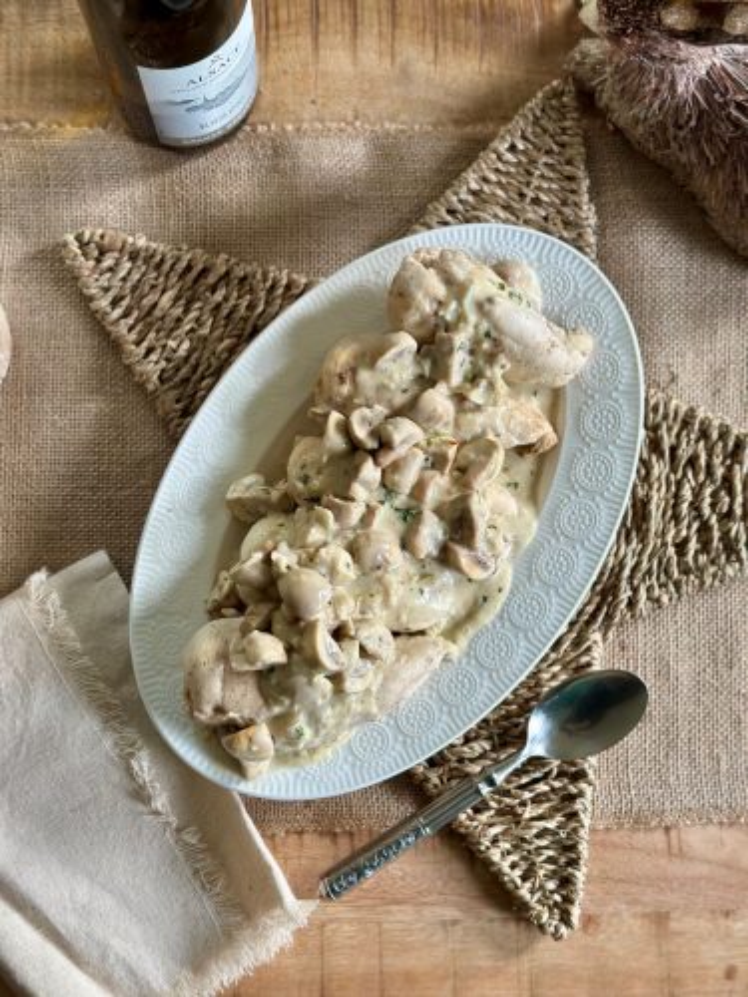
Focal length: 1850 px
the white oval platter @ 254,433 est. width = 21.9 cm
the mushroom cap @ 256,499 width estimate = 2.3 cm
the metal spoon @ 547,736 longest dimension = 19.9 cm
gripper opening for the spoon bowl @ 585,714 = 4.1 cm
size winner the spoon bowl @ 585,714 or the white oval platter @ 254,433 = the white oval platter
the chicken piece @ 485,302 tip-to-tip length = 10.3 cm
